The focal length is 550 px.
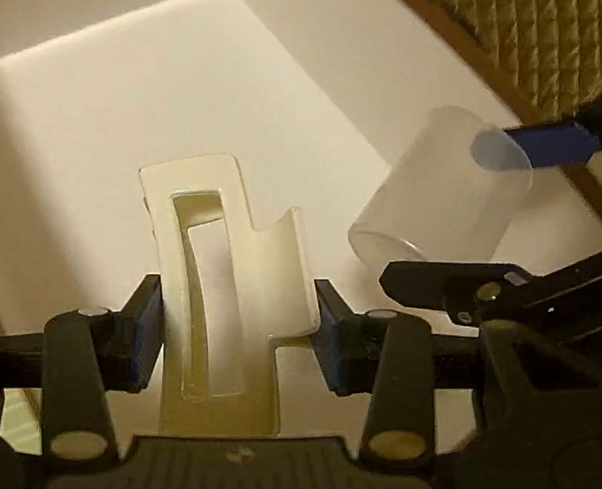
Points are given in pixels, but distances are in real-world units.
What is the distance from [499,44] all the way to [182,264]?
0.61 metres

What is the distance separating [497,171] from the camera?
0.20 meters

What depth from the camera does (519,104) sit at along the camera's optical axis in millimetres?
254

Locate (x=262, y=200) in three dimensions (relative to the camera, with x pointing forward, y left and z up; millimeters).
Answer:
(326, 23, 26)

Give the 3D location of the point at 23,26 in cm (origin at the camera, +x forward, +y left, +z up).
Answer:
(31.2, 18.6, 14.3)

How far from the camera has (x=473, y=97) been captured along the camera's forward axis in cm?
27.0

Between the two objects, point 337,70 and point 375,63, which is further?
point 337,70

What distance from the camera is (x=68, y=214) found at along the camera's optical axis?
290 millimetres

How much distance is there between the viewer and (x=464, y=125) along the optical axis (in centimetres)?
20.9

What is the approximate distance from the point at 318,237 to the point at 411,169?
0.13 metres

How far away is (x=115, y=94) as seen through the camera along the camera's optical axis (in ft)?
1.09

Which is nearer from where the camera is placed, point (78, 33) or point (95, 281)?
point (95, 281)

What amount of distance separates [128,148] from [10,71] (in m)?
0.11

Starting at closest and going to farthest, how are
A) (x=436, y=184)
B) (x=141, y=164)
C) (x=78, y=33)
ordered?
1. (x=436, y=184)
2. (x=141, y=164)
3. (x=78, y=33)

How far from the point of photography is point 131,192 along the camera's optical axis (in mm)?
307

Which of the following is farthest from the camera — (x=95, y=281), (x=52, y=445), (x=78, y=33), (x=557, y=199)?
(x=78, y=33)

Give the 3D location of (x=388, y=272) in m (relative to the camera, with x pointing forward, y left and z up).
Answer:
(0.188, -0.030, -0.010)

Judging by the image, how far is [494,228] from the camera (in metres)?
0.20

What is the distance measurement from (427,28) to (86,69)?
0.23 metres

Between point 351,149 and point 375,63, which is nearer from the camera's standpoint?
point 375,63

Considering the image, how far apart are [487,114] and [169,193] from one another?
184mm

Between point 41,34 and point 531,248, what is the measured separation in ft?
1.13

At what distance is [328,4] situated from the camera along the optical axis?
0.33 m
